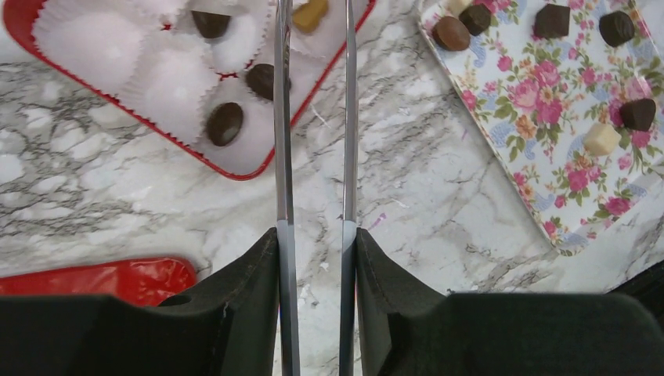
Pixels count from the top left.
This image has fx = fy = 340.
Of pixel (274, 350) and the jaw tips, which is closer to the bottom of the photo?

Pixel (274, 350)

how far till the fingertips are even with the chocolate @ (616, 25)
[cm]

Approximately 26.1 cm

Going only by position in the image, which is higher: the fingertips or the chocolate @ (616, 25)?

The chocolate @ (616, 25)

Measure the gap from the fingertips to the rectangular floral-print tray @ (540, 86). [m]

Approximately 0.309 m

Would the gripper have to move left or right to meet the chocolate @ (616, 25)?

Right

